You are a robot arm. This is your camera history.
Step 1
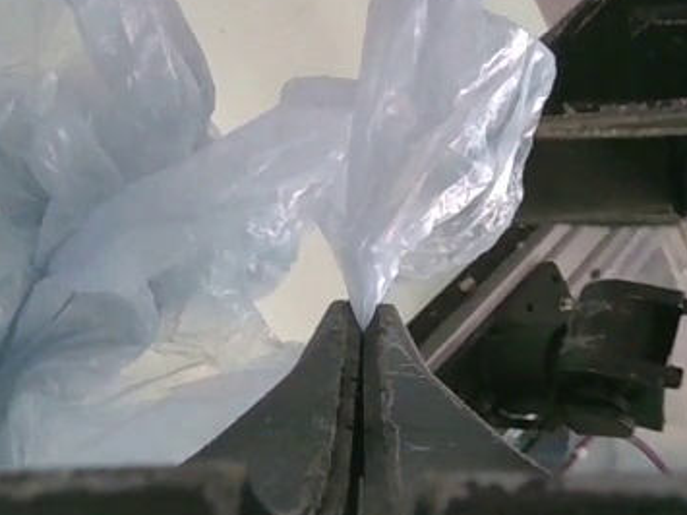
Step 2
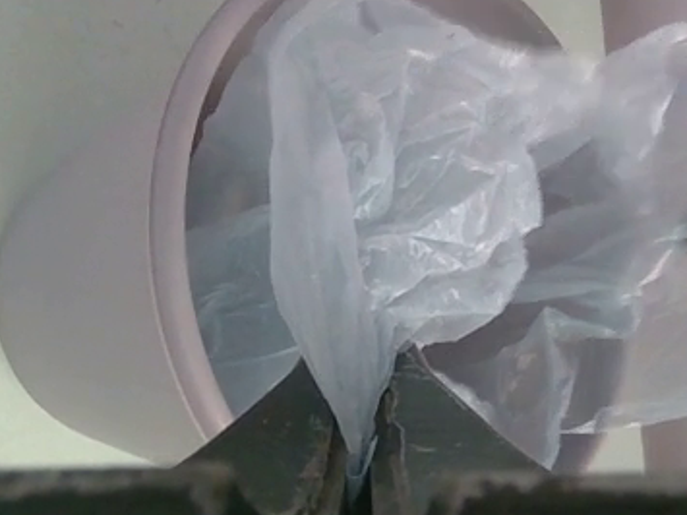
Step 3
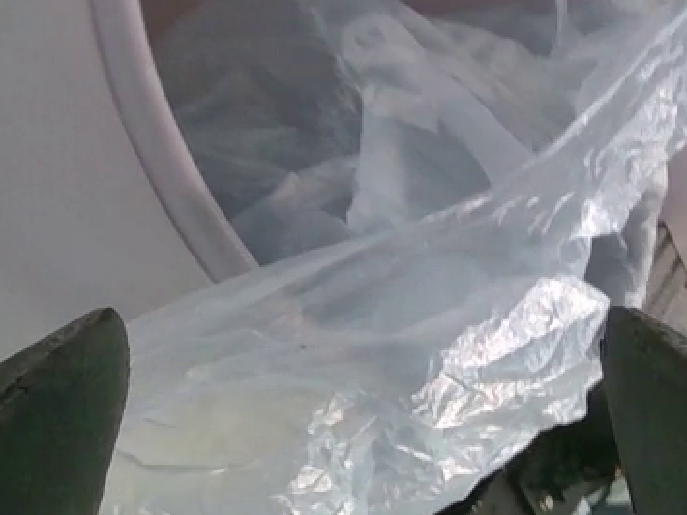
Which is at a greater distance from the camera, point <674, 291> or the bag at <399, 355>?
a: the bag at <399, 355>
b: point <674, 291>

b

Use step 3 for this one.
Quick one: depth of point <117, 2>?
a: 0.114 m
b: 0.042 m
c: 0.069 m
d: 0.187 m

d

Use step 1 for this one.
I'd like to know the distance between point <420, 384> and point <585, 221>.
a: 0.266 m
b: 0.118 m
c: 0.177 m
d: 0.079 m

c

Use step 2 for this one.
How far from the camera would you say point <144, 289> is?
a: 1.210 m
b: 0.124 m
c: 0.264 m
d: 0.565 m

c

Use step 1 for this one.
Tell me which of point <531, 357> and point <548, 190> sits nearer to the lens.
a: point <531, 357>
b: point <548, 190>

b

